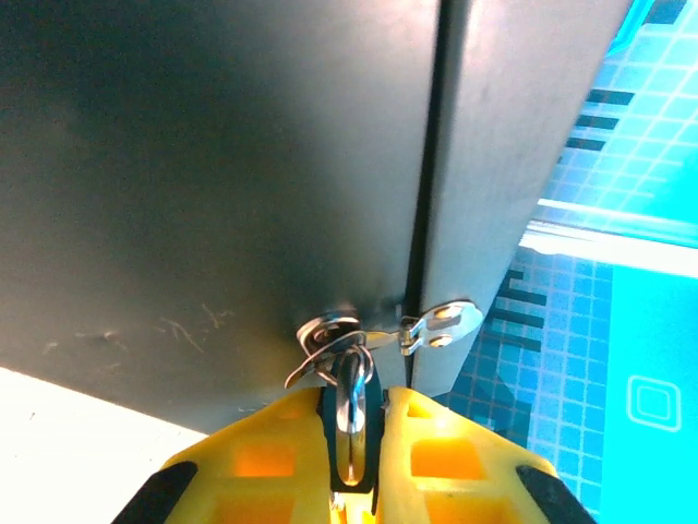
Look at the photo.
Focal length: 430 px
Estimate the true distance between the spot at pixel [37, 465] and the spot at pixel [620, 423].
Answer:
30.1 inches
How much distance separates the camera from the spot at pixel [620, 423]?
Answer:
26.0 inches
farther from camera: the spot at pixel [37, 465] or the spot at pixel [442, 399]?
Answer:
the spot at pixel [442, 399]
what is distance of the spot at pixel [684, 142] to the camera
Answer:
21.8 inches
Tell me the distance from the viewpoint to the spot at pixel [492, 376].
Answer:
28.2 inches
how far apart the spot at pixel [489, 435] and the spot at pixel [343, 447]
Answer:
1.0 inches
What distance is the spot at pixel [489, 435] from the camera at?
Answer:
2.8 inches
